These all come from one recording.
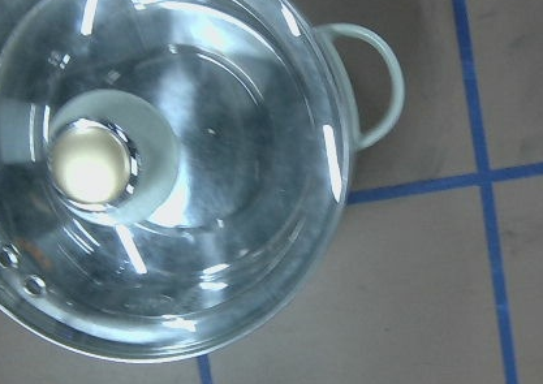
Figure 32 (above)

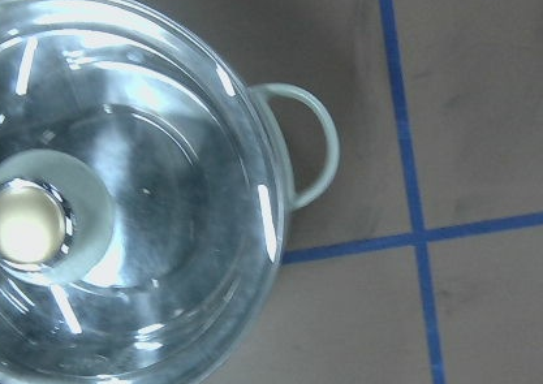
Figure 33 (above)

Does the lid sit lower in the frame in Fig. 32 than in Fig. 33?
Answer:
No
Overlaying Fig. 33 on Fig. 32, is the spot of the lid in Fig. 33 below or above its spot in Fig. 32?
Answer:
Below
